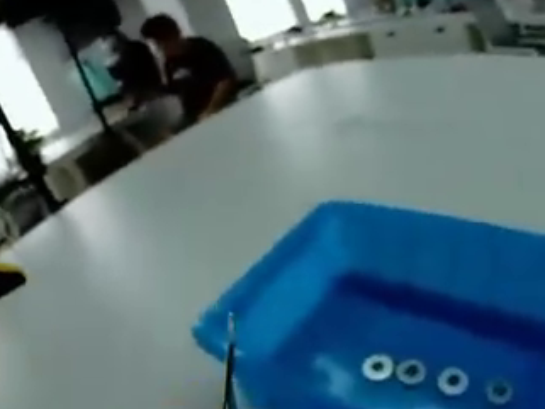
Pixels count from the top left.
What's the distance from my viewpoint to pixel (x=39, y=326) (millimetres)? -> ~295 millimetres
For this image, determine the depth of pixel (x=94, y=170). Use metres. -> ~2.433 metres
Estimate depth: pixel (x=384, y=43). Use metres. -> ~2.431 metres
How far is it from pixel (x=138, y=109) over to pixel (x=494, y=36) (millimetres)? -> ~2085 millimetres
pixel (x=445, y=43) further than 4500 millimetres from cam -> no
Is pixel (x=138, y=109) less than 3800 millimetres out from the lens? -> yes
